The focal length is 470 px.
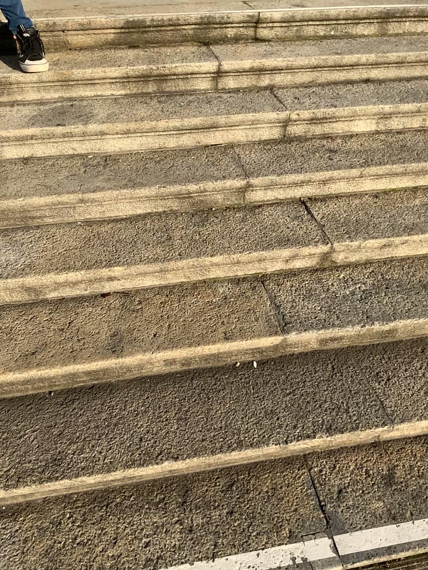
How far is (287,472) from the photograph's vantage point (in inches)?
58.0

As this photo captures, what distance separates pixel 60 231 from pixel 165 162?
0.52 m

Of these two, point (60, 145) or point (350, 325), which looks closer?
point (350, 325)

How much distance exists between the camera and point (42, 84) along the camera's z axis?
85.3 inches

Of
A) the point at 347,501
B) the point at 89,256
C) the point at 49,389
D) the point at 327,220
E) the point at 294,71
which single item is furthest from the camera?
the point at 294,71

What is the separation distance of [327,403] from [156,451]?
1.84 ft

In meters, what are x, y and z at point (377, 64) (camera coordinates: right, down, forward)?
(0.80, -1.05, 2.31)

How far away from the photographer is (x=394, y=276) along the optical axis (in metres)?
1.80

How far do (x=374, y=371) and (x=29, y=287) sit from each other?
48.3 inches

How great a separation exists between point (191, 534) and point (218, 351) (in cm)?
54

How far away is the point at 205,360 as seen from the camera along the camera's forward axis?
5.22ft

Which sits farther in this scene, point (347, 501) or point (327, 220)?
point (327, 220)

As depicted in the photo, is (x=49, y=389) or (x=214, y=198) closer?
(x=49, y=389)

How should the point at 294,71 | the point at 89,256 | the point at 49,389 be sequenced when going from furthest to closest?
the point at 294,71 → the point at 89,256 → the point at 49,389

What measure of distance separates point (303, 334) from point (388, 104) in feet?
4.16

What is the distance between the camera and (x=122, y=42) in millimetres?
2330

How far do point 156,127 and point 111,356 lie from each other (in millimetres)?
1039

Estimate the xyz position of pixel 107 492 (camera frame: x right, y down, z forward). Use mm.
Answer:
(-321, 647, 1430)

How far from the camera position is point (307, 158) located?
201cm

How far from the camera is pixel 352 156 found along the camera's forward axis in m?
2.03

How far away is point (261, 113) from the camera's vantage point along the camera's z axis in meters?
2.08

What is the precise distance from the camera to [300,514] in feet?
4.47

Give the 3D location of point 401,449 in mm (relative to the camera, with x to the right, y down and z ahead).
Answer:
(606, 551, 1521)
